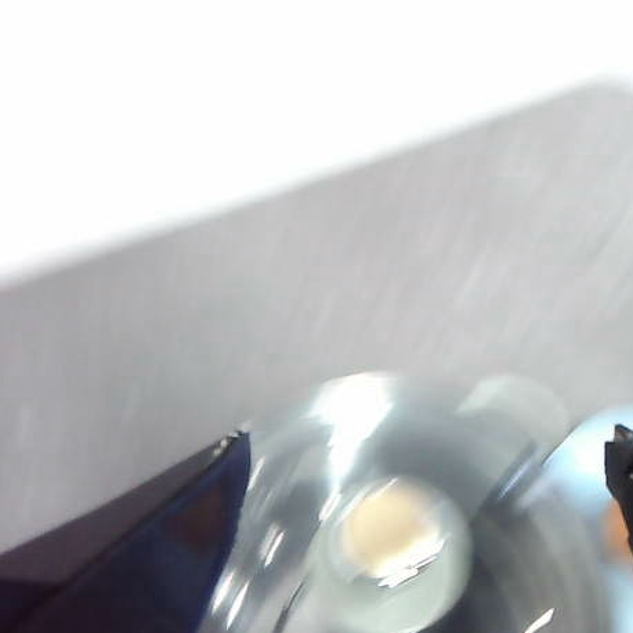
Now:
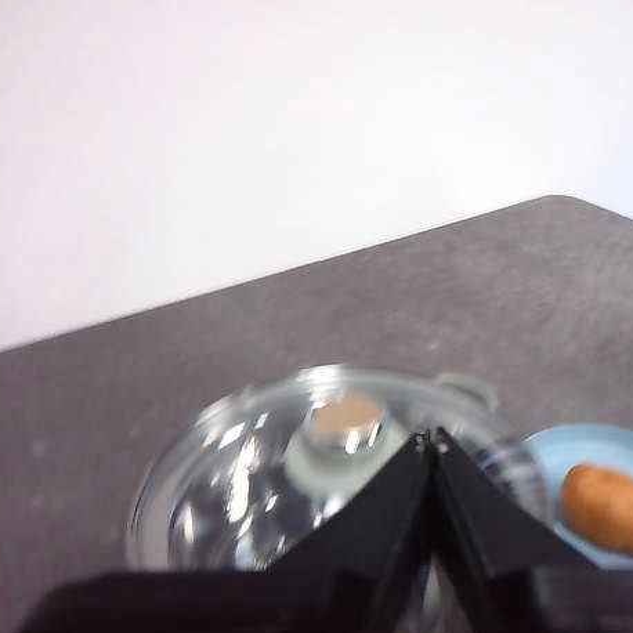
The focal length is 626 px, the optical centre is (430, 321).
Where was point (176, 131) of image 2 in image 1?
[156, 21]
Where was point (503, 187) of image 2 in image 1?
[546, 74]
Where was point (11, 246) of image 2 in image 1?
out of view
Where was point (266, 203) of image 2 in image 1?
[270, 106]
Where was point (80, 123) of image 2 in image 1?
[36, 16]
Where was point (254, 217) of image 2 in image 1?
[257, 123]
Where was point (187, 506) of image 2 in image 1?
hidden
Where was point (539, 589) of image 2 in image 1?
on the gripper
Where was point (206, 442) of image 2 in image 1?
hidden
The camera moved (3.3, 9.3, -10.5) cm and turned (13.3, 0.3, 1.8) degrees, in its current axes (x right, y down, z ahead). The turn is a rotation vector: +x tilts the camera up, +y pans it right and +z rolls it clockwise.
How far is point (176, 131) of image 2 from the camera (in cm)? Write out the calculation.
Match in image 1: (156, 21)
Lens distortion: small
With the camera's turn undone = (156, 21) rotated by (-13.3, -0.3, -1.8) degrees = (167, 192)
Shift in y = 192 - 131 = 61 px
Pixels from centre = 192 - 321 = -129 px
Depth = (focal length * move down - pixels from centre * move ahead) / shift = (626 * 9.3 - (-129) * (-10.5)) / 61 = (5821.8 - 1354.5) / 61 = 4467.3 / 61 = 73.2 cm
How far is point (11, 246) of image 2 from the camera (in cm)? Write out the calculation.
Match in image 1: out of view, so can't triangulate
Depth ~ 68.4 cm
